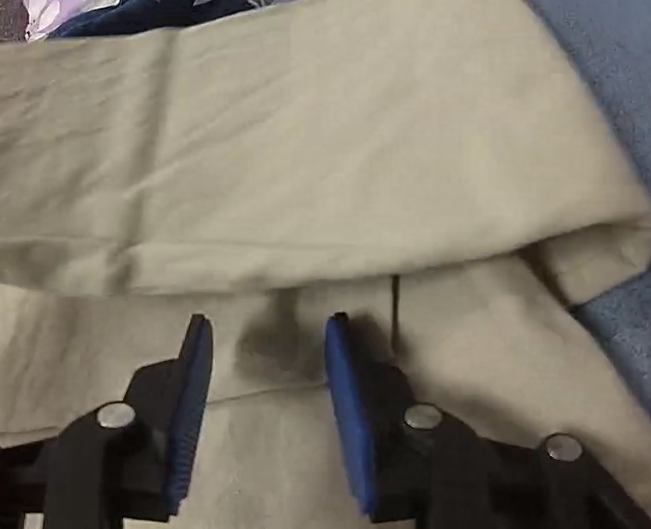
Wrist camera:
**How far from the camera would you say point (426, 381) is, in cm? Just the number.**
10.4

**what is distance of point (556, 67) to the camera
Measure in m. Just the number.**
0.120

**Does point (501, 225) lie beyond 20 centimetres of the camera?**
No

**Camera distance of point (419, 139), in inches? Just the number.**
5.1

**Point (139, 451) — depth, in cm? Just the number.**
7.2

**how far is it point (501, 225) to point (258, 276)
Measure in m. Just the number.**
0.064

